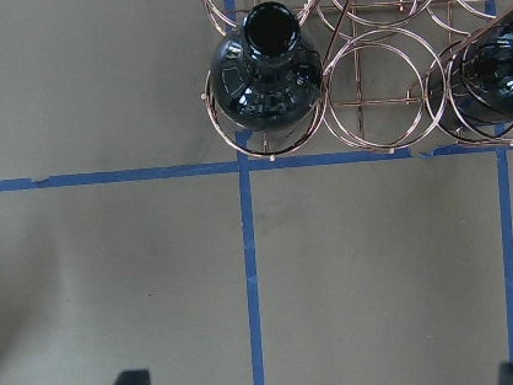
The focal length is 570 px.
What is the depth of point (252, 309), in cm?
51.6
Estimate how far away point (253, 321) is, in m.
0.516
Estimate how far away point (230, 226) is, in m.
0.514
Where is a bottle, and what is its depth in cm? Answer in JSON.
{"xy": [266, 69], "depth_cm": 28.7}
